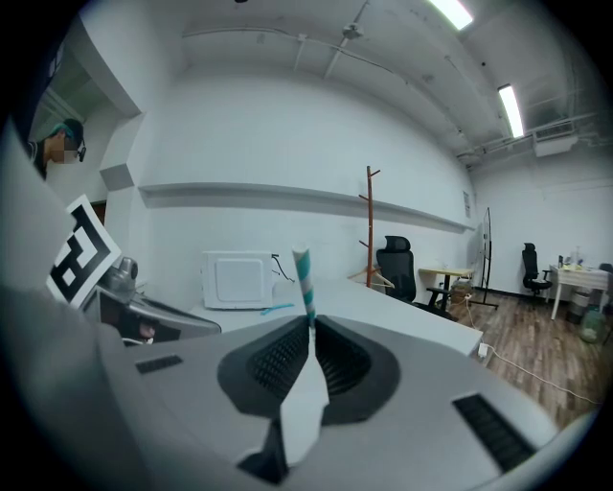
Query: Check which of the spot at <326, 223> and the spot at <420, 200> is farther from the camera.
Result: The spot at <420, 200>.
Query: Could you estimate how far the spot at <384, 320> is from the camera? A rough figure will do.
Result: 49 centimetres.
Query: What is the depth value of the spot at <353, 124>? A rough figure will do.
Result: 124 centimetres.
Query: Need depth of the spot at <333, 289> from the camera. A rough figure will do.
Result: 91 centimetres.
Query: I want to know how far the spot at <329, 286> is from the camera. A rough figure will do.
Result: 97 centimetres.
Query: If you measured straight from the spot at <210, 173> to the spot at <329, 286> with a ruler, what would you get? A rough figure will do.
Result: 118 centimetres.
